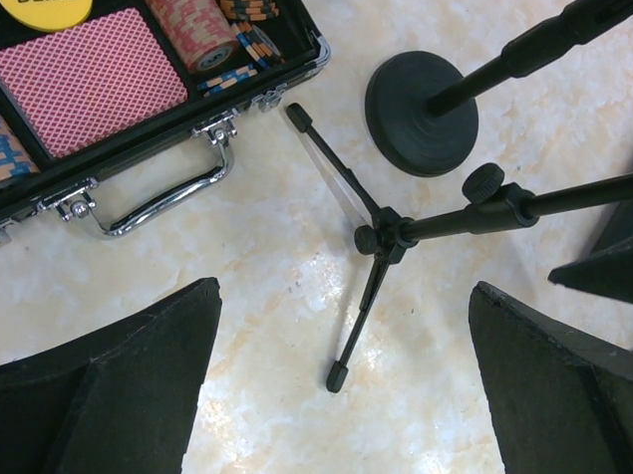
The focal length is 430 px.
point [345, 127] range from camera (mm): 350
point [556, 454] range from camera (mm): 84
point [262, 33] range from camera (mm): 304
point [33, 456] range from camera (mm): 65
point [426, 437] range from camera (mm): 351
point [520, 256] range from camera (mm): 405
